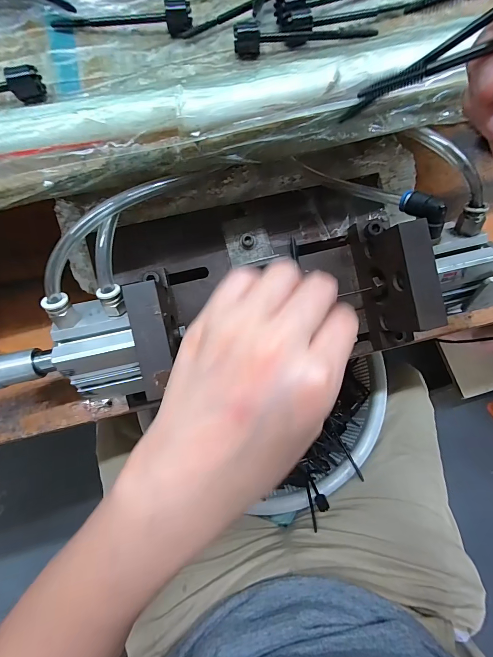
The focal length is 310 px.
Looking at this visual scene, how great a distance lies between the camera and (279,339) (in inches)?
4.79

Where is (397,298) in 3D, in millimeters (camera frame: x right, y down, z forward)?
(105, -21, 219)

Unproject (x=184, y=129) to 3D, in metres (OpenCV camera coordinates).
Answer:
(-0.034, -0.109, 0.172)

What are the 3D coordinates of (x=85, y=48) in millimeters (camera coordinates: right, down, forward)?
(-102, -177, 199)

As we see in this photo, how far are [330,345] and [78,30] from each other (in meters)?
0.253

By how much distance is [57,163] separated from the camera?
6.69 inches

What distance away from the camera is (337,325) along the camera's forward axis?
0.469 ft

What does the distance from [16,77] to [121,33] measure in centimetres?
7.7

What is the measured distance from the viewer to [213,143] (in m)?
0.180

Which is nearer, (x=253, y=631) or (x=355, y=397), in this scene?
(x=253, y=631)

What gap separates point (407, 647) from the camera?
0.252 meters

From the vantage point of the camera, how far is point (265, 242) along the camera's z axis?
25.5 cm

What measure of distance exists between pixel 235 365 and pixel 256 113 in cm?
14.2

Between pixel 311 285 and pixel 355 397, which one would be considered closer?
pixel 311 285

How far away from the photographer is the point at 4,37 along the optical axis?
0.200 m

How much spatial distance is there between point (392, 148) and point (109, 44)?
0.236 meters

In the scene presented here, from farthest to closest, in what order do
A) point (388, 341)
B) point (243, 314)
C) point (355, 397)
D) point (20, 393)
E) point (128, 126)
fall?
1. point (355, 397)
2. point (20, 393)
3. point (388, 341)
4. point (128, 126)
5. point (243, 314)

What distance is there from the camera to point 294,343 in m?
0.123

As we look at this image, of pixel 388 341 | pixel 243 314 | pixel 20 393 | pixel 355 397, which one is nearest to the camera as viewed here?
pixel 243 314

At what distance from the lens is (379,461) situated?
420mm

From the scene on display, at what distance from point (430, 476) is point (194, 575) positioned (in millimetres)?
305

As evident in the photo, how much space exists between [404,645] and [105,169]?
0.408m
